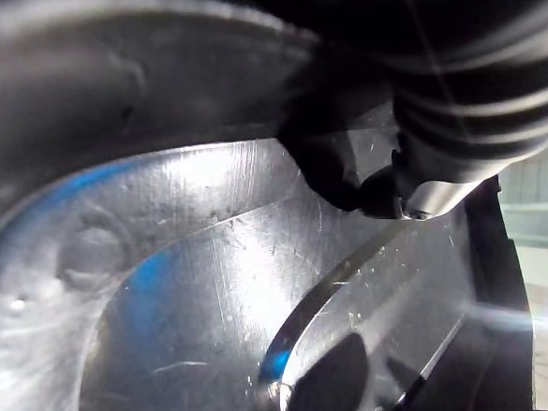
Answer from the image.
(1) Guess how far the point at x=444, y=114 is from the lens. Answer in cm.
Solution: That's 6.4 centimetres.
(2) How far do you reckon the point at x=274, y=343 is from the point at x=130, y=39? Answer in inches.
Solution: ~3.1 inches
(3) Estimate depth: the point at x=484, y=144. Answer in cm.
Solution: It's roughly 6.2 centimetres from the lens.
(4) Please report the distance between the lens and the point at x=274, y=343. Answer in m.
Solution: About 0.081 metres from the camera.
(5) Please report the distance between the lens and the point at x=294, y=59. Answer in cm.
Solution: About 6.6 centimetres from the camera.
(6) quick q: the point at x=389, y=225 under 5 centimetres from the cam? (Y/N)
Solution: N
